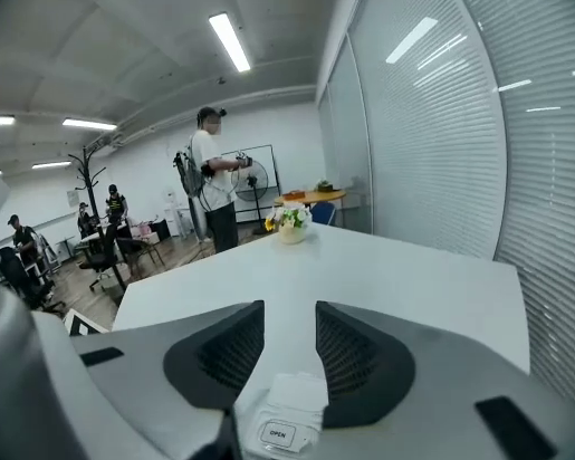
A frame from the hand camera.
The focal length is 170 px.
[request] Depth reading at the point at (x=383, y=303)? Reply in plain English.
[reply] Roughly 0.35 m.
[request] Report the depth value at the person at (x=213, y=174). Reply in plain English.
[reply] It's about 1.37 m away.
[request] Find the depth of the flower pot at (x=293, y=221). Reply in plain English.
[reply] That's 0.73 m.
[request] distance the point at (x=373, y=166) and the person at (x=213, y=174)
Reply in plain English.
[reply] roughly 1.42 m
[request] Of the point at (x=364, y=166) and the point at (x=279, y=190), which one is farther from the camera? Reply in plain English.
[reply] The point at (x=279, y=190) is the farther one.
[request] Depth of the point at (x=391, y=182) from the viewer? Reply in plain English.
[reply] Around 1.12 m.
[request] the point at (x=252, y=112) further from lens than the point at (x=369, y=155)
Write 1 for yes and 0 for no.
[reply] 1
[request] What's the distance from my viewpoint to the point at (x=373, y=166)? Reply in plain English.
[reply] The camera is 1.37 m from the point at (x=373, y=166).
